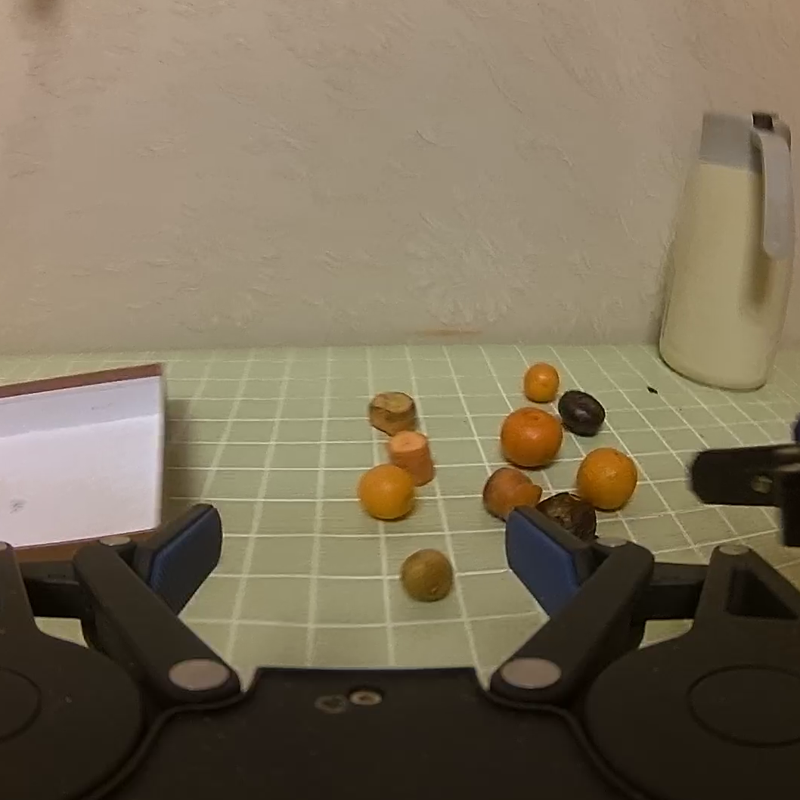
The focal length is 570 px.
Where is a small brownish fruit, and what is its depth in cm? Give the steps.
Location: (426, 575)
Endpoints: (398, 575), (454, 575)
Size in pixels = 454 - 398 = 56 px
Real size ≈ 2.9 cm
Depth = focal length * real size / size in pixels = 570 * 2.9 / 56 = 29.5 cm
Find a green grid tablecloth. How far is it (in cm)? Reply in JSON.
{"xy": [305, 442], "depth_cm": 42.0}
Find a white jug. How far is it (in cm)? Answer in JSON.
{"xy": [730, 261], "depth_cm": 44.4}
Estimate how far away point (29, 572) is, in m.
0.089
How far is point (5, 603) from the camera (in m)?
0.068
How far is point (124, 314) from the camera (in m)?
0.584
